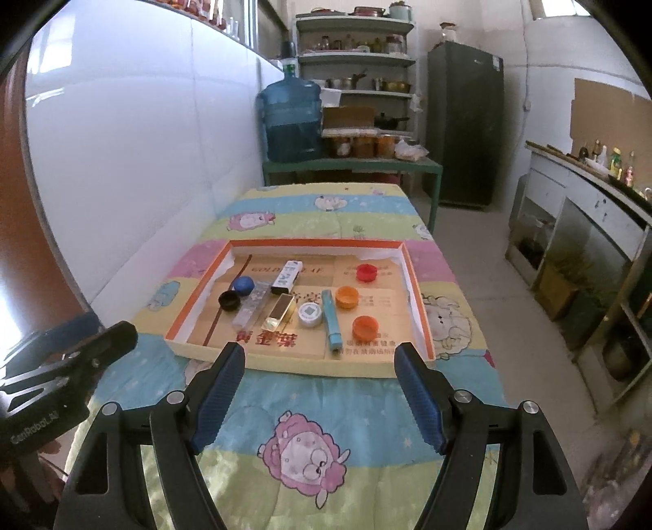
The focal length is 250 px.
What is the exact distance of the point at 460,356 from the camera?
0.249 metres

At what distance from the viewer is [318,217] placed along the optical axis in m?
0.545

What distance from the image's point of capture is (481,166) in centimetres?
168.4

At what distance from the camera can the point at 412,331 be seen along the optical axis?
284 mm

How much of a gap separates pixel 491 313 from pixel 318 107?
121.4 centimetres

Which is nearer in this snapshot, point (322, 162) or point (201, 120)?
point (201, 120)

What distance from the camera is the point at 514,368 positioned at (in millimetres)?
726

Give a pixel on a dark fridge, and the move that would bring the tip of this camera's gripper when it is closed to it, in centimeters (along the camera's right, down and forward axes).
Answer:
(465, 126), offset (114.1, -125.5, 135.8)

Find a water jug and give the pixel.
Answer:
[291,122]

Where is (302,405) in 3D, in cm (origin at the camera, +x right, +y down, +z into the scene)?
(-1.8, 12.1, 22.0)

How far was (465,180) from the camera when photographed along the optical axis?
1779mm

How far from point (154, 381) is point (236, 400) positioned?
0.365 feet

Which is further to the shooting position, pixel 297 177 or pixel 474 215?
pixel 474 215

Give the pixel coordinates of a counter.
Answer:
[591, 195]

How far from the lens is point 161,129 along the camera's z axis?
0.343m

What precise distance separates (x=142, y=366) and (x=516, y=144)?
2.534m

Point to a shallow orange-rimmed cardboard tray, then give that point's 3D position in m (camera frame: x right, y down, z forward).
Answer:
[417, 297], at (0.119, 0.023, 0.298)

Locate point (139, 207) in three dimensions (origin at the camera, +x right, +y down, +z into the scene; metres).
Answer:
(-0.305, -0.121, 0.329)

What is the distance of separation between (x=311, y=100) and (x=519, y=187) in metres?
1.400

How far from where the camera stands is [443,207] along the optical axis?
191.5cm

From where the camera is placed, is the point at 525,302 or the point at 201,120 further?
the point at 525,302
